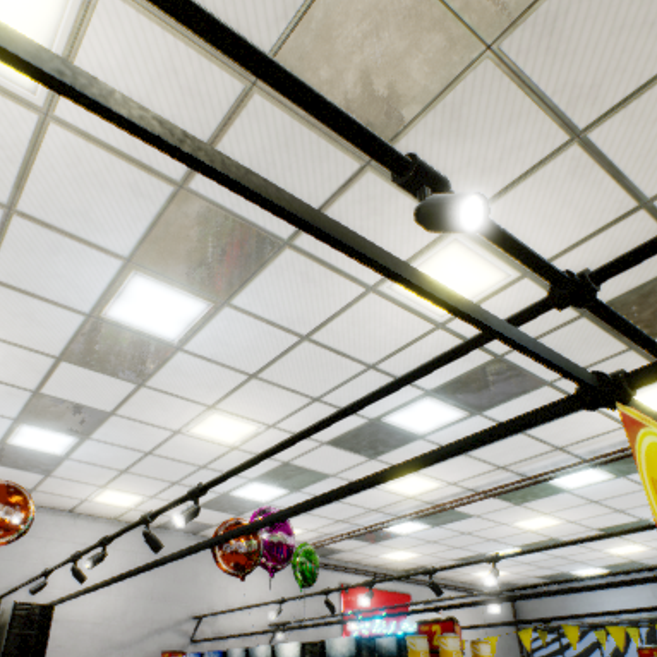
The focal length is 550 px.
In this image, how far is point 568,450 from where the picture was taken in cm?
777

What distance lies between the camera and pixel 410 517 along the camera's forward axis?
403 inches

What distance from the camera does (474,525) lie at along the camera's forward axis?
10813 mm

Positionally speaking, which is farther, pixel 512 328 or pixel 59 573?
pixel 59 573

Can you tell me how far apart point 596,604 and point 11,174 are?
17.6 meters

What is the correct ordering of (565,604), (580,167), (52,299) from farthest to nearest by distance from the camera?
1. (565,604)
2. (52,299)
3. (580,167)

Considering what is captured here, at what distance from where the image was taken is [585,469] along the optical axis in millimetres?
7641

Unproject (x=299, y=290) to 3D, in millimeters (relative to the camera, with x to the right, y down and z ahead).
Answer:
(-270, -294, 4706)

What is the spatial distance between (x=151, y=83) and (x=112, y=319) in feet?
7.70

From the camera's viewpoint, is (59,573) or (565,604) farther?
(565,604)

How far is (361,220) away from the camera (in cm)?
412

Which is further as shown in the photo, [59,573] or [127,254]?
[59,573]

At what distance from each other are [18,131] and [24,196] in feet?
1.71

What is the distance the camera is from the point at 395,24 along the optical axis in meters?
3.06

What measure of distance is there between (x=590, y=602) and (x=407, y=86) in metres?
16.8

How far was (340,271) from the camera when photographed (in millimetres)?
4546

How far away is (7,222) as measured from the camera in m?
3.90

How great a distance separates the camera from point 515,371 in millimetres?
5960

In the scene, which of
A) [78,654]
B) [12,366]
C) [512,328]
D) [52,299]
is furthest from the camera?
[78,654]

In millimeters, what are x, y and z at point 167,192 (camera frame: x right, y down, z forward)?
(-1120, -907, 3797)

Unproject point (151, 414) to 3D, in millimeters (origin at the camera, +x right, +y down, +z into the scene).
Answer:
(-2170, 1057, 6425)

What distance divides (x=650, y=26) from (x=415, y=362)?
3242mm

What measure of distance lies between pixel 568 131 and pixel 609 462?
17.4ft
